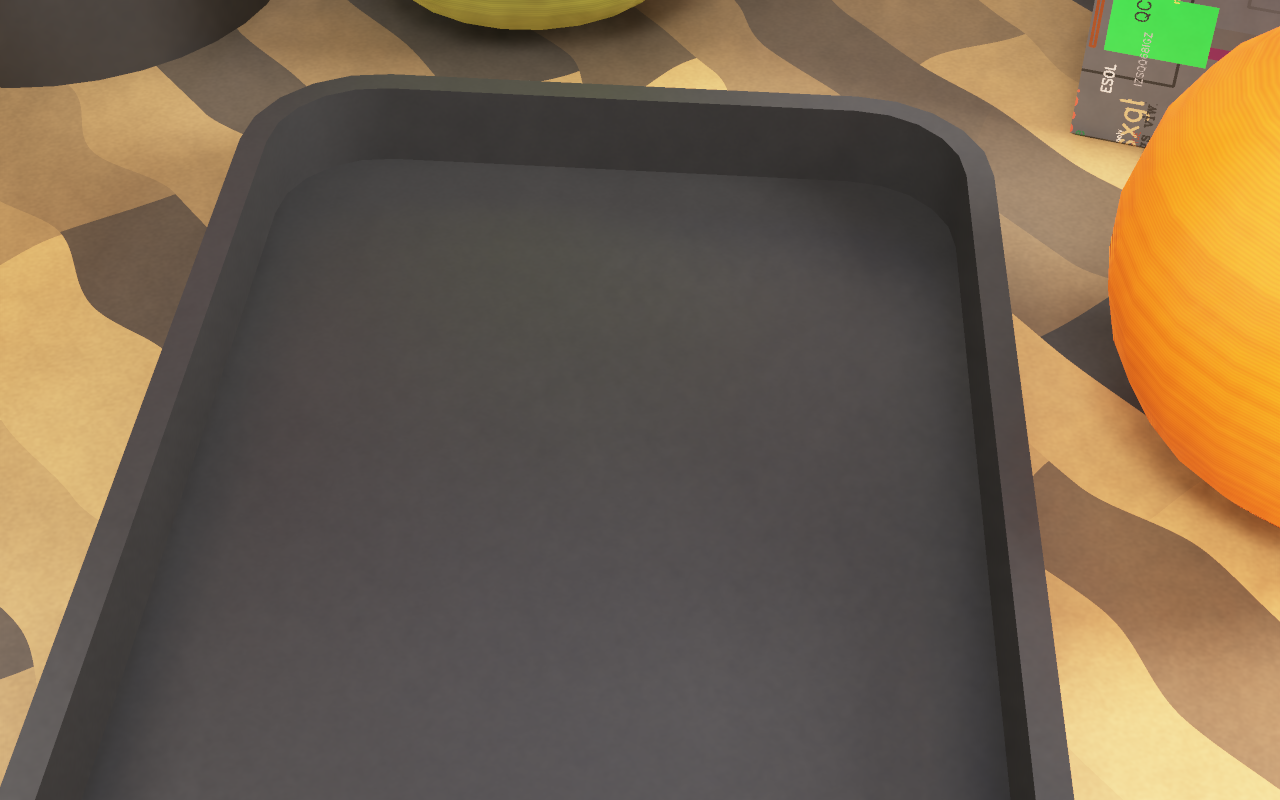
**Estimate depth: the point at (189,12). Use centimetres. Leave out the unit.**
35.7

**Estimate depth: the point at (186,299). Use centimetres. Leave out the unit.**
28.2

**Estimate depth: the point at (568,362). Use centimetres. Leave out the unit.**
29.5

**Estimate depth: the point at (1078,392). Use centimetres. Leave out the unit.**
29.7

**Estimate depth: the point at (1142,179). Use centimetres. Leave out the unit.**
26.0

